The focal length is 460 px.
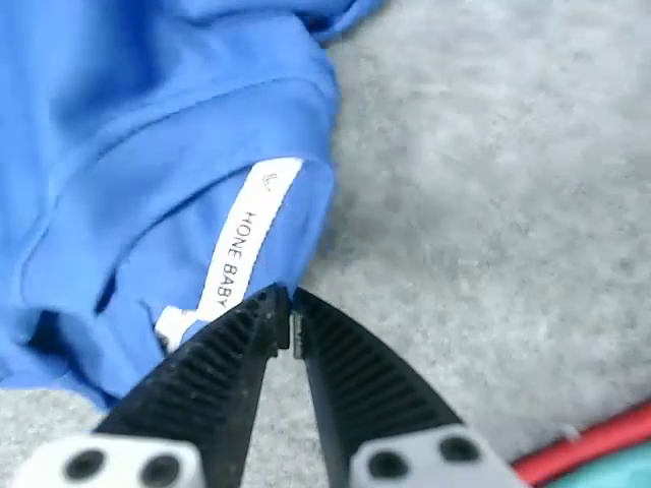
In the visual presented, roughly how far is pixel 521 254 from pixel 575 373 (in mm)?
67

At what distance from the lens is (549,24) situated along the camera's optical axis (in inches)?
4.71

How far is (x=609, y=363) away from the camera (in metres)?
0.183

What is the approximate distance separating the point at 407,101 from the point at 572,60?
0.145 feet

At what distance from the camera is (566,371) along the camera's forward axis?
187 mm

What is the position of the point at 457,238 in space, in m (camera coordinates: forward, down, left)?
(0.156, 0.001, -0.046)

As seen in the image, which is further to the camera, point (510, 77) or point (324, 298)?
point (324, 298)

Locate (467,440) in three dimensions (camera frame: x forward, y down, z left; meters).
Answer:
(0.077, 0.034, -0.025)

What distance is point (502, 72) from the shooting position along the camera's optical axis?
12.7 cm

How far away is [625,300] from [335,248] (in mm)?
106

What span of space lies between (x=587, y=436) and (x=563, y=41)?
0.167 m

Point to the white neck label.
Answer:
(239,255)

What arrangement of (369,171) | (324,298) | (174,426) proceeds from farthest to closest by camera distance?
(324,298)
(369,171)
(174,426)

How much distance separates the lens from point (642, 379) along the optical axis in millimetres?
187

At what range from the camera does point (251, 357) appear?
4.16 inches

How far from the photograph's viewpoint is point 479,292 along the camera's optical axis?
0.550ft

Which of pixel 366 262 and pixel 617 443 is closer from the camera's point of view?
pixel 366 262

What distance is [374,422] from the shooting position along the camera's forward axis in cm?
8.5
